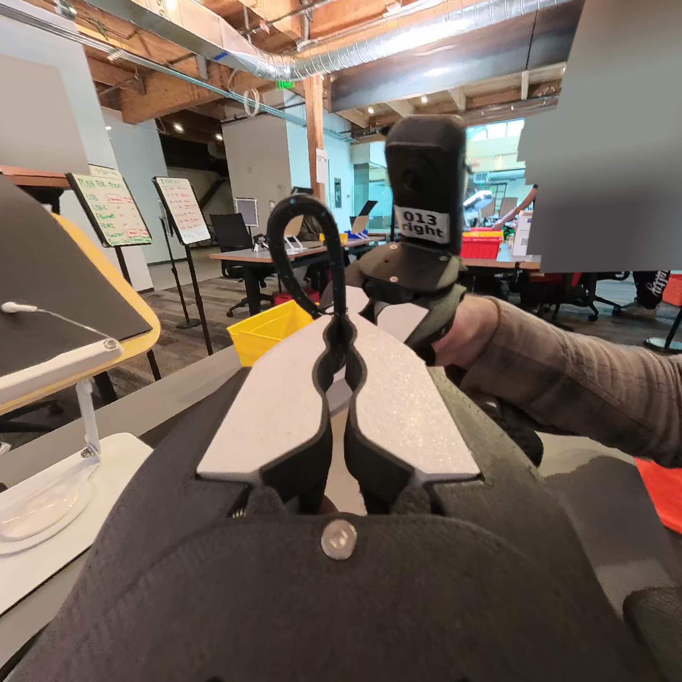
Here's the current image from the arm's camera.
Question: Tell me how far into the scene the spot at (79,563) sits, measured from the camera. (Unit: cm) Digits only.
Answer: 27

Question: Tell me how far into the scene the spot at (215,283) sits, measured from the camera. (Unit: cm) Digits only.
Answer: 498

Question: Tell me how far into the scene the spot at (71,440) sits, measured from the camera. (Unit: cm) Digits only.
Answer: 43

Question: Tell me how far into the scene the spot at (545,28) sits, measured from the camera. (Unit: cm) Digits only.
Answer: 286

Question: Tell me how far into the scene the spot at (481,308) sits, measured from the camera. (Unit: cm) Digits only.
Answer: 25

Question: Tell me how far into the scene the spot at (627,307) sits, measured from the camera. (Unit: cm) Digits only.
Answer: 299

